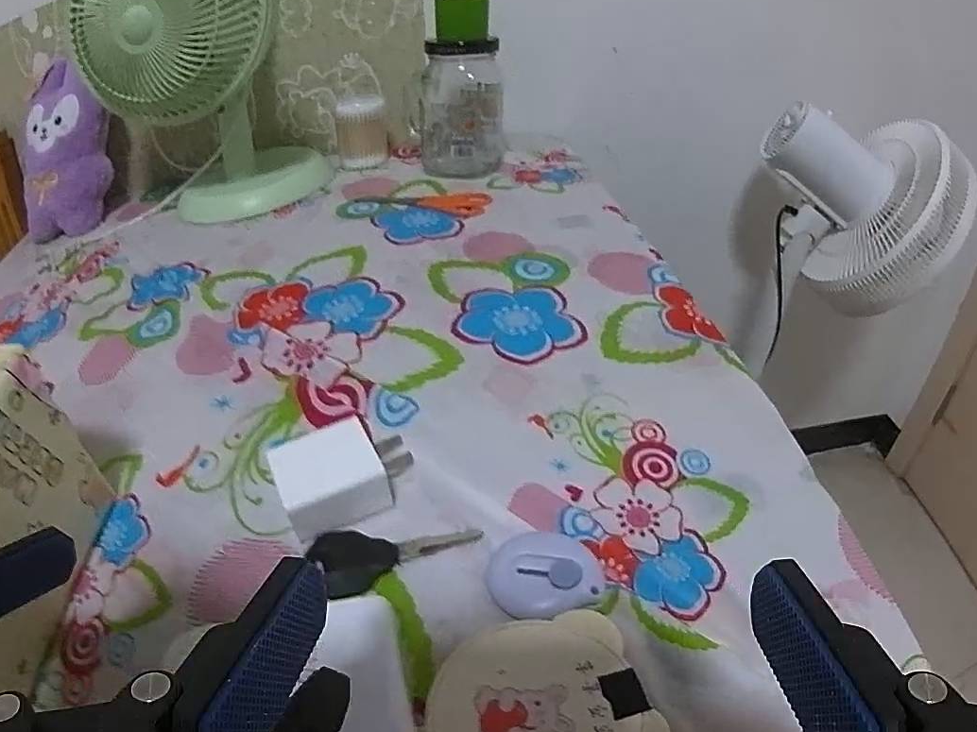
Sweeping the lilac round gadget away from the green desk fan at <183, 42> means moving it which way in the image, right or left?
right
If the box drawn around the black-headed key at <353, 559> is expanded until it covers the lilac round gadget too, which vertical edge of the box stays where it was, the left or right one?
left
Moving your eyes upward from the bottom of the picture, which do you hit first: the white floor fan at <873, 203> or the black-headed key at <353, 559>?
the black-headed key
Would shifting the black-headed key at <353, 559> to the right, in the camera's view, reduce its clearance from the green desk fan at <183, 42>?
no
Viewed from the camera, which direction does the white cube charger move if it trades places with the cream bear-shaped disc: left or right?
right
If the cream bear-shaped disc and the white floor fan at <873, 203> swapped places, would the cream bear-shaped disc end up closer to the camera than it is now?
no
